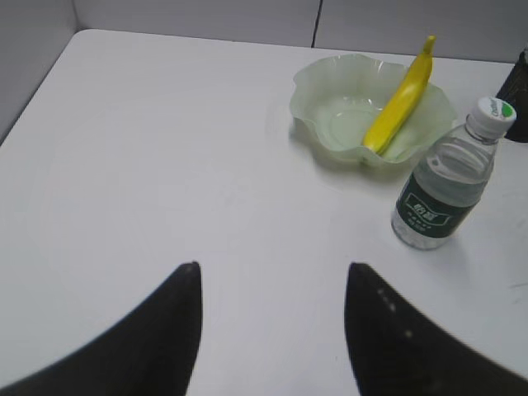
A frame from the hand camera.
If you had to point to where the cap located at (490, 119) is, would you point left or right of centre?
Answer:
right
For a loop over y counting up from 0 in top-left-origin pixel coordinates, which is reached first, the cap located at (490, 119) or the bottle located at (448, 181)?
Answer:
the cap
If a grasp were aimed at the exact centre of this view, on which side of the cap located at (490, 119) would the gripper close, right or left?
Answer:
left
Suppose the bottle located at (448, 181) moved straight down the image without any sideways drift. Would it end up in the right half of the frame?
Answer:
yes
